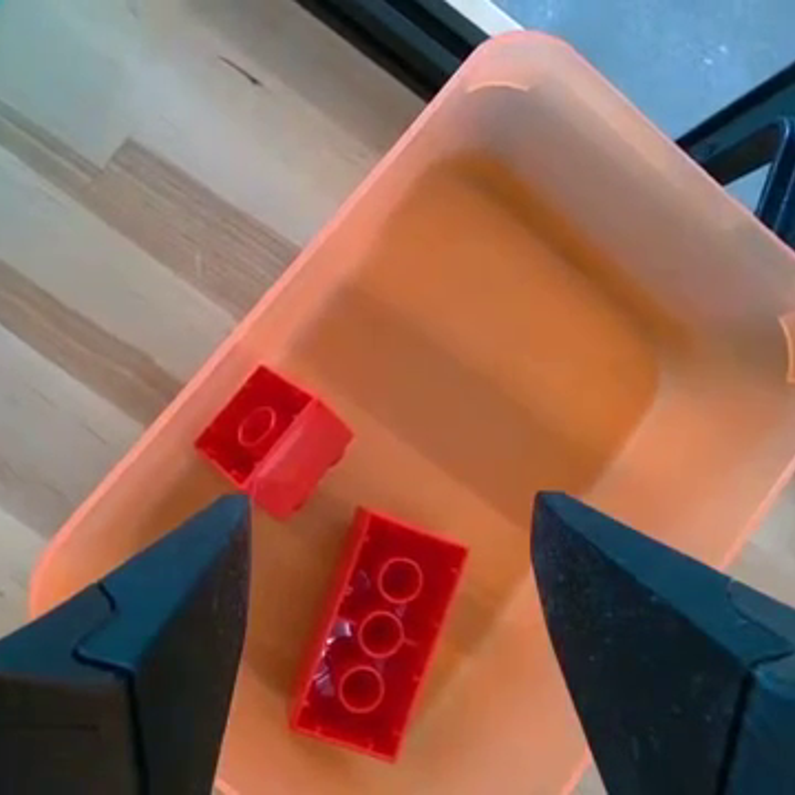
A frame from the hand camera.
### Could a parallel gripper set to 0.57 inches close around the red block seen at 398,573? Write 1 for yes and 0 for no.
0

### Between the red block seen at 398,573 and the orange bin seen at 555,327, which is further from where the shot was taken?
the orange bin

